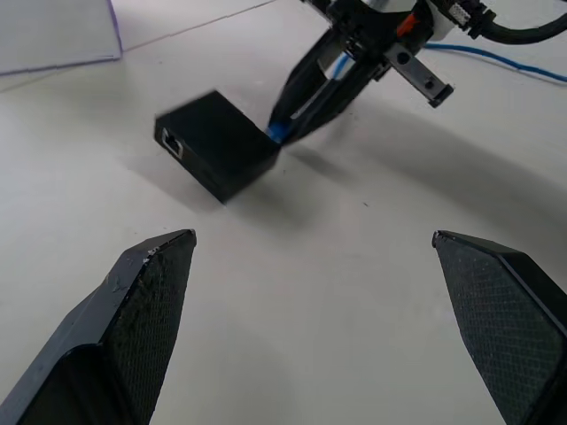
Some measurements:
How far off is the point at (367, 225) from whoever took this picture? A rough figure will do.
It's about 0.22 meters away.
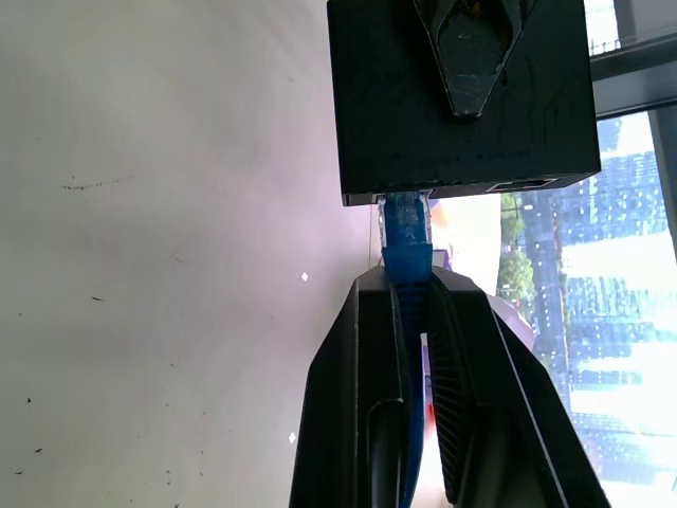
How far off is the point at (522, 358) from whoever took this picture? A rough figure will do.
It's about 0.07 meters away.
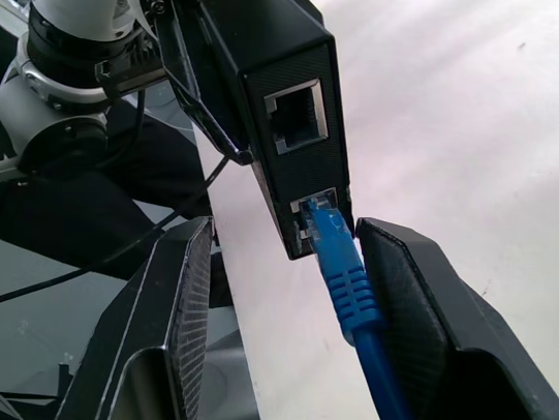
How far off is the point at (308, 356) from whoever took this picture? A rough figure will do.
It's about 0.23 meters away.
